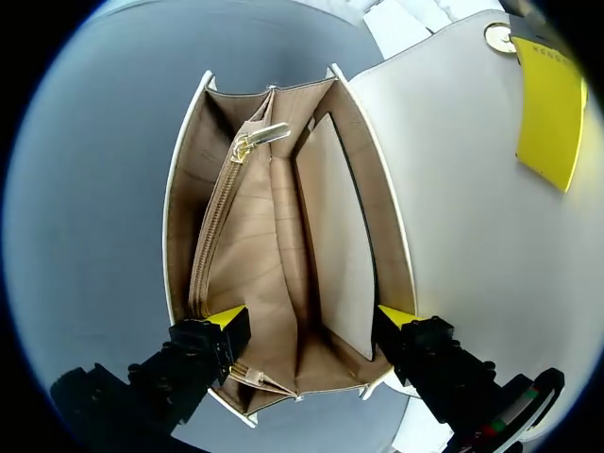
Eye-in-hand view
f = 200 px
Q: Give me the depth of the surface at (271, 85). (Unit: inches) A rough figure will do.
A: 8 in.
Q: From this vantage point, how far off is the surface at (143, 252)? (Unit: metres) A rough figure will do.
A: 0.13 m.
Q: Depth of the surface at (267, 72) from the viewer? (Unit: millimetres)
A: 189 mm.
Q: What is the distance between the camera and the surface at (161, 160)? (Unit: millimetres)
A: 135 mm.
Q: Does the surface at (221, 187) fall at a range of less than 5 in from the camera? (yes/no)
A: Yes.
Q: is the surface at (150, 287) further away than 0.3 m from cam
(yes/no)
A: No.
